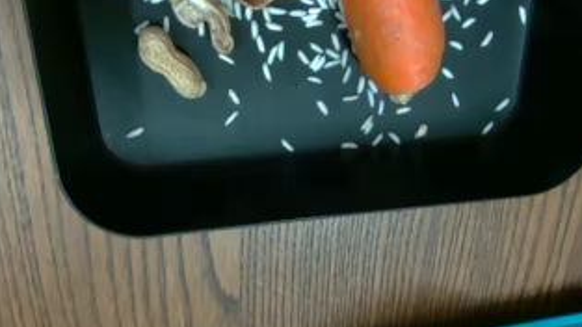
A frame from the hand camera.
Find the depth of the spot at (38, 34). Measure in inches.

About 6.7 in from the camera.

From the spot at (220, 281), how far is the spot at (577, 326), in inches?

7.1 in or so.

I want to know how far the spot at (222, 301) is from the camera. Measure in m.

Roughly 0.258 m from the viewpoint.

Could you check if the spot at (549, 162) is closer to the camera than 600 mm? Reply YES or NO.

YES

